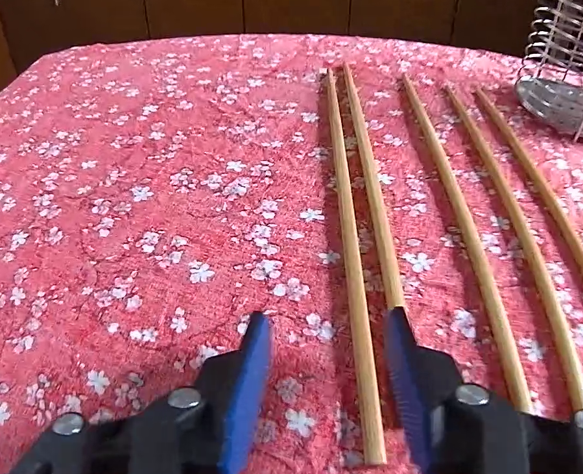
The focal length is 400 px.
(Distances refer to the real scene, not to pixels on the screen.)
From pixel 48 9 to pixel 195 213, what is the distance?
165.7 centimetres

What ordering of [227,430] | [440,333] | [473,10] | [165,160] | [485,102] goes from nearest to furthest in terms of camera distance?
[227,430]
[440,333]
[165,160]
[485,102]
[473,10]

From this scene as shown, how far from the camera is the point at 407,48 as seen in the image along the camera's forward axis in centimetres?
32.7

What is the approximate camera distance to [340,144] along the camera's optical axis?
21.4cm

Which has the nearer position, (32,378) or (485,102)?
(32,378)

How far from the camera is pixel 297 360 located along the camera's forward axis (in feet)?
0.455

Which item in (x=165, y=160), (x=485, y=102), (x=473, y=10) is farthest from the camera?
(x=473, y=10)

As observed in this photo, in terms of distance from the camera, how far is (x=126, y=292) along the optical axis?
6.25 inches

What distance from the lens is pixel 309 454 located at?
0.115 metres

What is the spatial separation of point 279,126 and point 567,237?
0.176 metres

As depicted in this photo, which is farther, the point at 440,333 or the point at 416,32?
the point at 416,32

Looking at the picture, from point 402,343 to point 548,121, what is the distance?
0.230 m

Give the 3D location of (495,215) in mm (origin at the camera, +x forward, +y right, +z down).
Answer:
(184, 103, -10)

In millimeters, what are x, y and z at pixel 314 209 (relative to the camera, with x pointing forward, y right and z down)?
(189, 11, -13)

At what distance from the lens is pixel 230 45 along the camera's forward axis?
332mm

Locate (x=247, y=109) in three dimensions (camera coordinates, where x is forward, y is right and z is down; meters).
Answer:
(0.253, -0.030, -0.083)

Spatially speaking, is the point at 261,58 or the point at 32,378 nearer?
the point at 32,378

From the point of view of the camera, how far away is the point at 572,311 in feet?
0.470

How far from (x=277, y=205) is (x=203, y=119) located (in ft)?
0.316

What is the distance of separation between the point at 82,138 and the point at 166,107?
0.064 m

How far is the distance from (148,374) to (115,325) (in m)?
0.027

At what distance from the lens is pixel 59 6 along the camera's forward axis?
1203 millimetres

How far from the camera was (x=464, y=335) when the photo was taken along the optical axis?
5.55 inches
